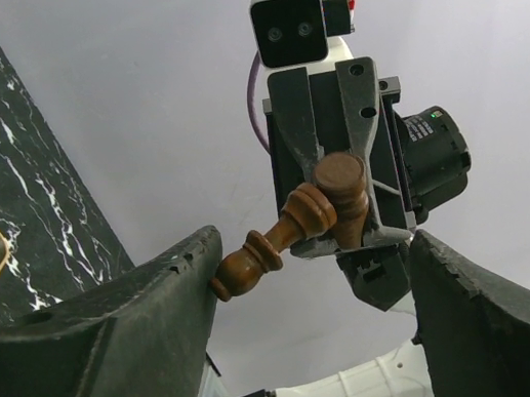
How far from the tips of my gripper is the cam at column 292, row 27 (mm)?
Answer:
155
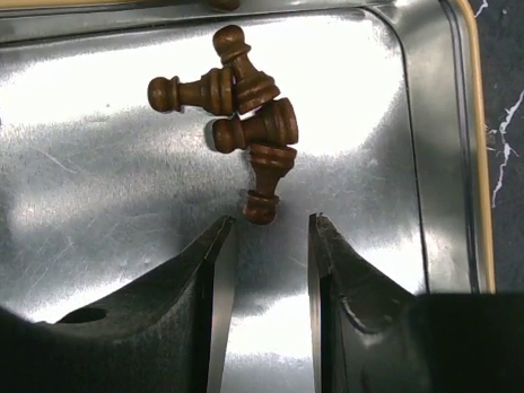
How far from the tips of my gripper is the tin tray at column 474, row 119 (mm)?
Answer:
66
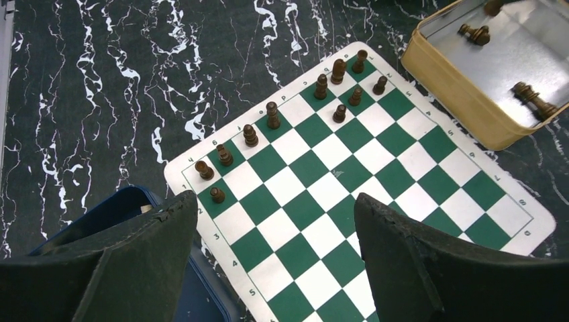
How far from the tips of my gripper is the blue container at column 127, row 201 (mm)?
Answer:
238
